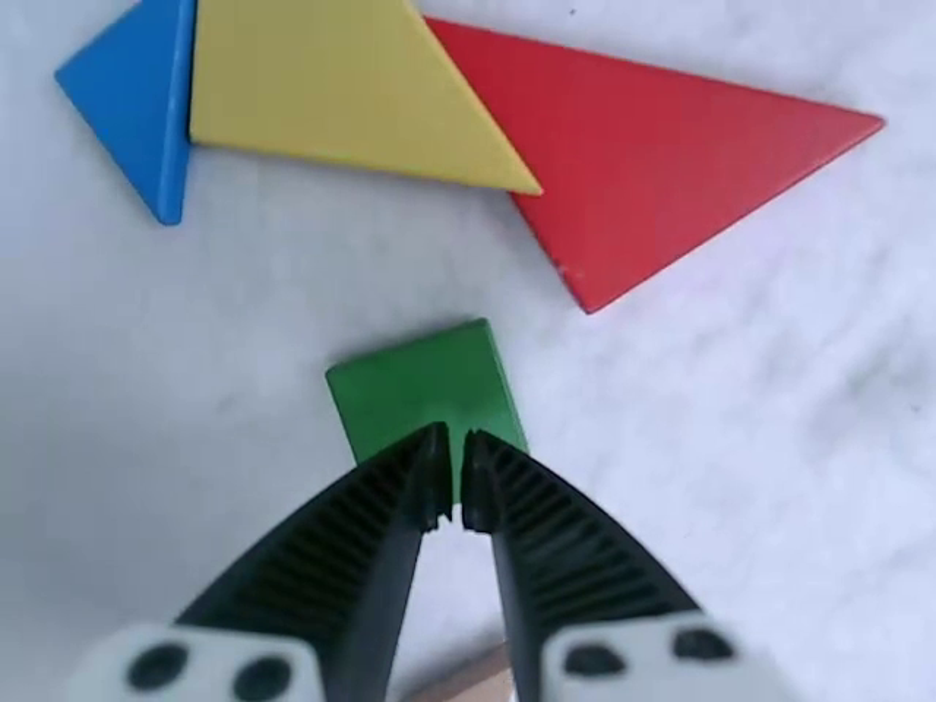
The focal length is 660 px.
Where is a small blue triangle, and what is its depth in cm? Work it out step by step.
Position in the image: (141, 101)
Opposite edges: (77, 109), (188, 112)
Span in pixels = √((188 - 77)² + (112 - 109)²) = 111 px
Real span ≈ 2.1 cm
Depth = focal length · real span / span in pixels = 660 · 2.1 / 111 = 12.5 cm
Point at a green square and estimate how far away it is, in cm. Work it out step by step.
Position in the image: (424, 389)
Opposite edges: (350, 446), (510, 395)
Span in pixels = √((510 - 350)² + (446 - 395)²) = 168 px
Real span ≈ 3.5 cm
Depth = focal length · real span / span in pixels = 660 · 3.5 / 168 = 13.8 cm
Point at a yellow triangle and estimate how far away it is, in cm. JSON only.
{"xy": [329, 87], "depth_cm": 12.2}
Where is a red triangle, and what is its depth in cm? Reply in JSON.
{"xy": [658, 155], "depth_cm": 12.7}
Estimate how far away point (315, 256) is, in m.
0.14
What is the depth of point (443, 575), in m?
0.15
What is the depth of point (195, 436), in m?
0.14
